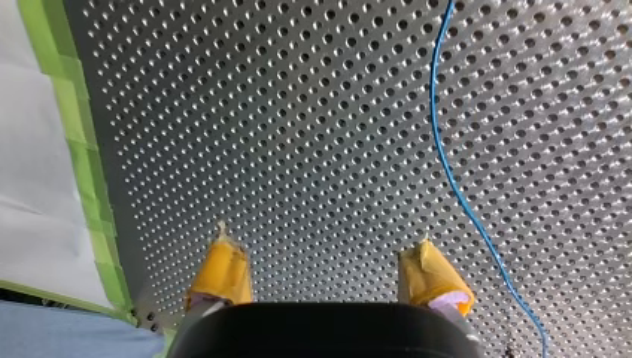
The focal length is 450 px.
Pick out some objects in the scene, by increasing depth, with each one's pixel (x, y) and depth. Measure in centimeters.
1. green tape: [51, 38], 44.6 cm
2. white paper sheet: [45, 240], 66.8 cm
3. blue fabric: [26, 330], 80.4 cm

